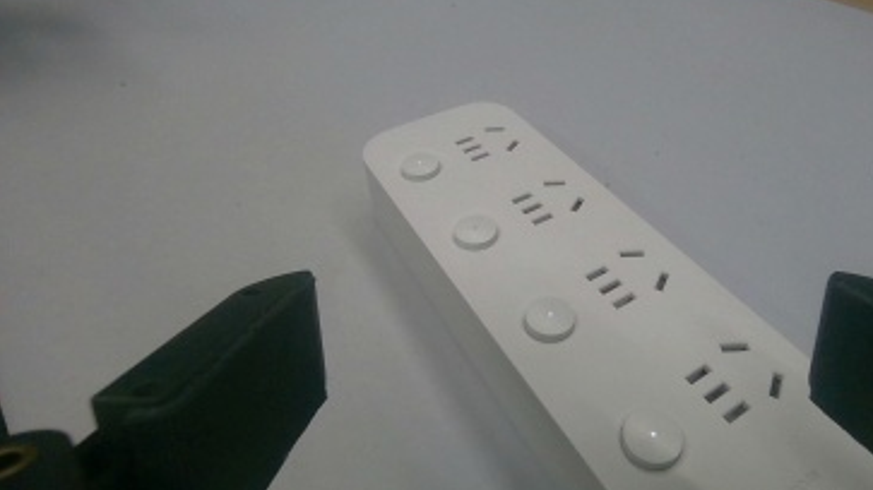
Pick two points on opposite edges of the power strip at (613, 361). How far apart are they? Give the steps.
Actual size ≈ 7.1 cm
Edges: (523, 433), (715, 281)
Apparent size = sqrt((715 - 523)^2 + (433 - 281)^2) = 245 px
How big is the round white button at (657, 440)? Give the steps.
Actual size ≈ 1.4 cm
Edges: (621, 440), (681, 440)
Apparent size = 681 - 621 = 60 px
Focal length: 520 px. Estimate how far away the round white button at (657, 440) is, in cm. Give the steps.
Distance = focal length * actual size / apparent size = 520 * 1.4 / 60 = 12.1 cm
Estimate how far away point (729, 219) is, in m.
0.222
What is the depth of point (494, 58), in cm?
32.4
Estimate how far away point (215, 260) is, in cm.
20.6
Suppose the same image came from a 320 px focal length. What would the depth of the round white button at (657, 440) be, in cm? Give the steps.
Distance = focal length * actual size / apparent size = 320 * 1.4 / 60 = 7.5 cm
